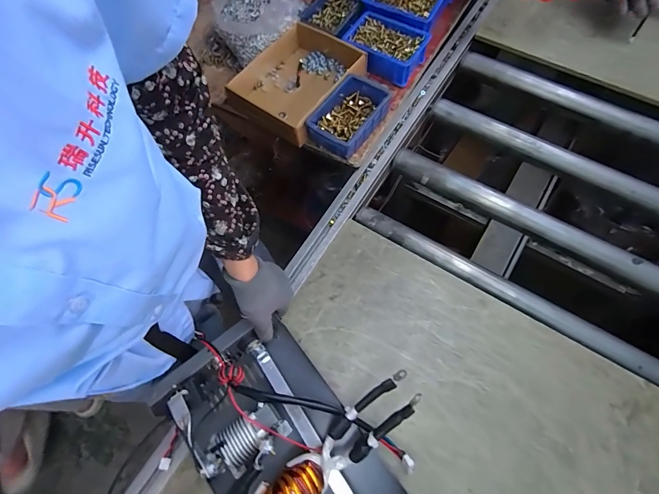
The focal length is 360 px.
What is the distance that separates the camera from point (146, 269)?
0.799ft

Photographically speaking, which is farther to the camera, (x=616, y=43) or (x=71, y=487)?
(x=71, y=487)

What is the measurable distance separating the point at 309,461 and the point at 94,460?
112.7 centimetres

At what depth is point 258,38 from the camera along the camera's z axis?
2.338 feet

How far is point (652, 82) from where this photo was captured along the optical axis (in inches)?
27.86

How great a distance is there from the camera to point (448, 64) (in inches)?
31.10

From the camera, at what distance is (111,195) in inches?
8.00

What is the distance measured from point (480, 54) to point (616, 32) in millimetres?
281

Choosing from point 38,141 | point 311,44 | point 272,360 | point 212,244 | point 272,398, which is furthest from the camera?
point 311,44

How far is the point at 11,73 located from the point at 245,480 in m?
0.412

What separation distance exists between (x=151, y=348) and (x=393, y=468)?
0.355 m

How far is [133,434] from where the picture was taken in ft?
3.986

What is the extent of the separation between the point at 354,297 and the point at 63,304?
0.425 meters

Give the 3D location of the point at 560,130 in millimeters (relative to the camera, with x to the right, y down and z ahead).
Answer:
(559, -283, 880)

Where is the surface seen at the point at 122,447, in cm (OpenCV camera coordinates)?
(-67.4, 65.4, 118.1)

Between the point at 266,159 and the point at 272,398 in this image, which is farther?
the point at 266,159

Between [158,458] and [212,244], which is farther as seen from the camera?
[158,458]

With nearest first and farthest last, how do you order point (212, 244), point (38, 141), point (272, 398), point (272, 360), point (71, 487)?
point (38, 141) → point (212, 244) → point (272, 398) → point (272, 360) → point (71, 487)

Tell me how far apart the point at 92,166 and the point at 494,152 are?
3.968 feet

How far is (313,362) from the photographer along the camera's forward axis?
548 mm

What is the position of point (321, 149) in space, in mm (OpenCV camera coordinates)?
(-15, -181, 670)

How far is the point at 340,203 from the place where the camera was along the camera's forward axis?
26.05 inches

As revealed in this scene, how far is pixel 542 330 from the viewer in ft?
1.793
